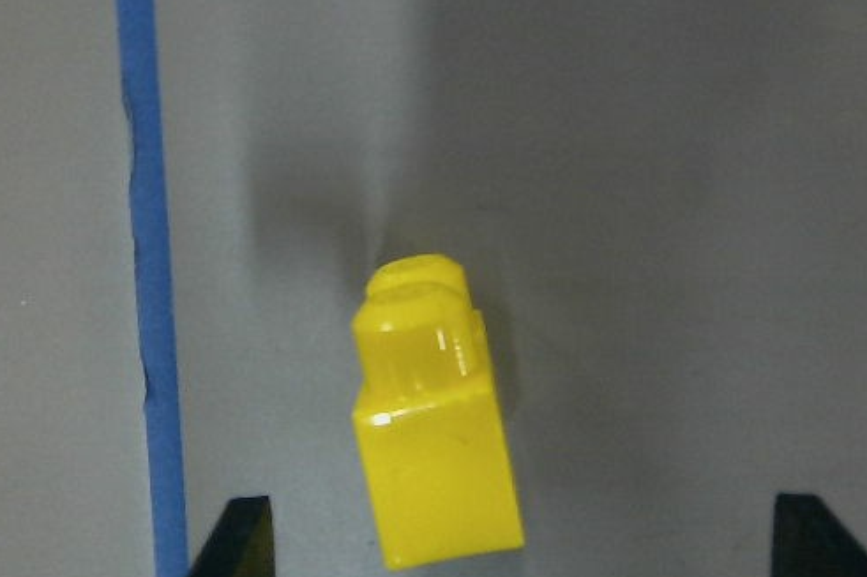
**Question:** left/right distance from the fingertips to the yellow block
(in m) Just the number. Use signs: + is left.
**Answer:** 0.021

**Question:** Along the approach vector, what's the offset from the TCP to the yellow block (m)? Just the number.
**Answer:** 0.017

